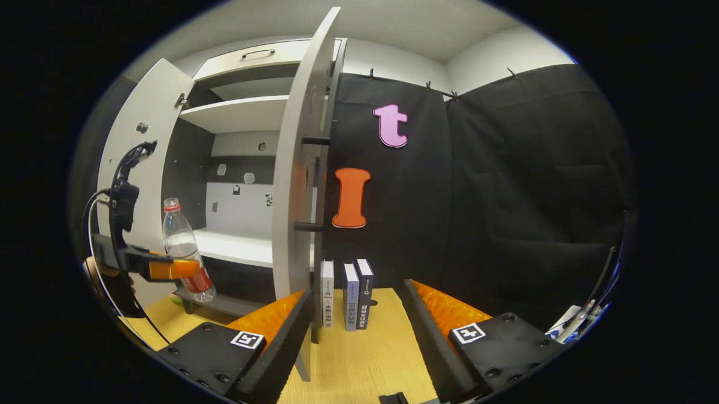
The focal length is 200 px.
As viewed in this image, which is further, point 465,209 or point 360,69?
point 360,69

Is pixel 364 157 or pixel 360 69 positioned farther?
pixel 360 69

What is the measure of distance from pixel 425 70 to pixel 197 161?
6.998 ft

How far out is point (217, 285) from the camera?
0.52 m

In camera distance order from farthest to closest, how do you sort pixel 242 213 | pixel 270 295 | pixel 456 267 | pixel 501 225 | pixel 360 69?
1. pixel 360 69
2. pixel 456 267
3. pixel 501 225
4. pixel 242 213
5. pixel 270 295

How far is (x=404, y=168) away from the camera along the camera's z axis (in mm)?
1046

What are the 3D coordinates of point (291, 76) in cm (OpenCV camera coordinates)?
(-23.9, -51.6, 52.1)

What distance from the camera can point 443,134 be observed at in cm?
112.3

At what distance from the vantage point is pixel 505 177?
815mm

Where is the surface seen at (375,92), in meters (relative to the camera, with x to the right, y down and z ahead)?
(0.107, -0.797, 1.045)

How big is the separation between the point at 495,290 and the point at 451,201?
686 mm

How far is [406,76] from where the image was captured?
1.38 m

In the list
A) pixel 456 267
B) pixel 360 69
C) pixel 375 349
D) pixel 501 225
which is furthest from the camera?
pixel 360 69

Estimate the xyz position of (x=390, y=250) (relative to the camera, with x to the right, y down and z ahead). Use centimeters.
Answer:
(17.6, 30.6, 103.3)

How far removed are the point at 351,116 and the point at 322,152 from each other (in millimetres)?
705

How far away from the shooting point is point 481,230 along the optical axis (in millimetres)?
920

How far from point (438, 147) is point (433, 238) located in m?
0.64

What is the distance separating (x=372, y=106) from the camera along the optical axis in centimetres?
102.3

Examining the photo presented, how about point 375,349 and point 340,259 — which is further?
point 340,259

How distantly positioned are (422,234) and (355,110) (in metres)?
0.91

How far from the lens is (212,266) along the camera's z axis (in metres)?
0.66

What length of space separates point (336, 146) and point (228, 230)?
0.70 meters

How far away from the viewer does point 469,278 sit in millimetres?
924
